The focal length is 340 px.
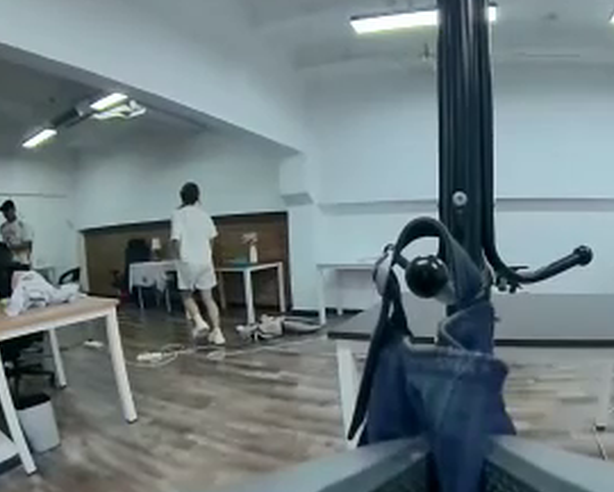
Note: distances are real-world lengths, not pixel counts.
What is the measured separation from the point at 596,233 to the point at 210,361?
4.00 m

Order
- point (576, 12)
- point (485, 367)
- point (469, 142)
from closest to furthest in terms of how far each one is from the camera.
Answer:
point (485, 367) → point (469, 142) → point (576, 12)

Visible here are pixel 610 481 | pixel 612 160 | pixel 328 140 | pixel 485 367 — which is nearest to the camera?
pixel 610 481

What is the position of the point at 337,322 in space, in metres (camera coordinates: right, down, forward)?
(0.328, 0.880, 3.981)

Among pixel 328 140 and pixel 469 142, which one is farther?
pixel 328 140

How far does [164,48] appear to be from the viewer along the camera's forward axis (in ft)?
8.27

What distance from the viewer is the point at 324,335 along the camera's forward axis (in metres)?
3.61

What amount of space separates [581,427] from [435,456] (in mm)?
2028

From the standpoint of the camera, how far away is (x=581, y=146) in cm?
266.7

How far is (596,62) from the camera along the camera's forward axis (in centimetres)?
248.5

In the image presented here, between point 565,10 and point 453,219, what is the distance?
11.623ft

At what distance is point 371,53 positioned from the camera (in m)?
3.50

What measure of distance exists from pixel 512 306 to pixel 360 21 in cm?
242.5

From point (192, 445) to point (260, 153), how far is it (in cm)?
335.6

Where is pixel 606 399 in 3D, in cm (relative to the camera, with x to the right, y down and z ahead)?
(145.5, 81.8, 119.2)

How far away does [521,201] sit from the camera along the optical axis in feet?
9.90

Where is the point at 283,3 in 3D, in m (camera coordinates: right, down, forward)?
(-0.371, -2.253, 3.031)

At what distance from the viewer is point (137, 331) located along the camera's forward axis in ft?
13.82

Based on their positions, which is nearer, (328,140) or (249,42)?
(249,42)

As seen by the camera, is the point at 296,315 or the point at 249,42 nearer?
the point at 249,42

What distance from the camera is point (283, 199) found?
14.047ft

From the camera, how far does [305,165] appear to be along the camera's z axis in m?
4.08

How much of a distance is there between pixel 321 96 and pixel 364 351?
3.58 m
